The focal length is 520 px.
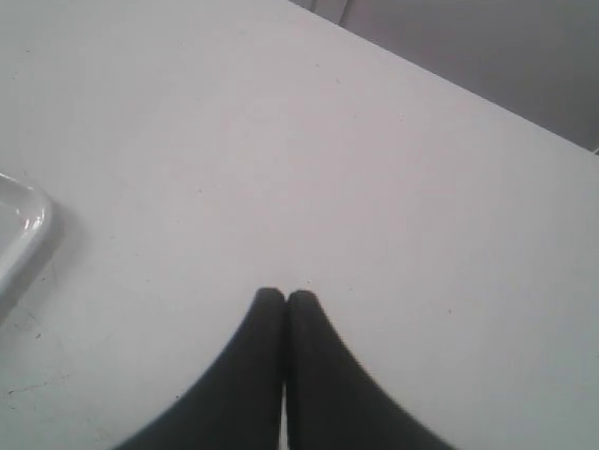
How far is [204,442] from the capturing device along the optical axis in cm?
6.4

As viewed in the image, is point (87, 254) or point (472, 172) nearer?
point (87, 254)

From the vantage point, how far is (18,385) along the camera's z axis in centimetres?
29.2

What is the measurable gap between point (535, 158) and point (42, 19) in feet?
1.472

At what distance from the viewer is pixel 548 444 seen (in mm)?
347

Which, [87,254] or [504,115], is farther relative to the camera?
[504,115]

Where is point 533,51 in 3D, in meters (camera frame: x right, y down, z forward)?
(0.370, -0.276, 0.824)

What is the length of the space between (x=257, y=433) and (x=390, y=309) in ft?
1.019

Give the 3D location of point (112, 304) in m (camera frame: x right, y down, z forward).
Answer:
(-0.117, 0.049, 0.325)

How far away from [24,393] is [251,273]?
5.81 inches

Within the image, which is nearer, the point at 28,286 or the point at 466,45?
the point at 28,286

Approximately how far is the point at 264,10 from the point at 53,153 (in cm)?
25.1

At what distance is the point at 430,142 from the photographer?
18.05 inches

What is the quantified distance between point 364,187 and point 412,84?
0.139 metres

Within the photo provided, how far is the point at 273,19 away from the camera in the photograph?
494mm

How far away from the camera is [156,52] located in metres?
0.438

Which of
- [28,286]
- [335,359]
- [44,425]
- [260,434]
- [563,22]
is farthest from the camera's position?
[563,22]

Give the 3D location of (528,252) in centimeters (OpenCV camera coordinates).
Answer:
(18.2, 2.1, 42.1)

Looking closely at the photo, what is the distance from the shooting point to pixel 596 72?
812 millimetres

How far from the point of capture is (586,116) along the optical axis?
0.884 m

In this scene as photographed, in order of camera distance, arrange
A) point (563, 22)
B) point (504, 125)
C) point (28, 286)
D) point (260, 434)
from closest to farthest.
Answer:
point (260, 434)
point (28, 286)
point (504, 125)
point (563, 22)

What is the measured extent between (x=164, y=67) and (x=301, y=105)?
12.1 cm

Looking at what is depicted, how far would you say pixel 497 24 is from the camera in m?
0.813
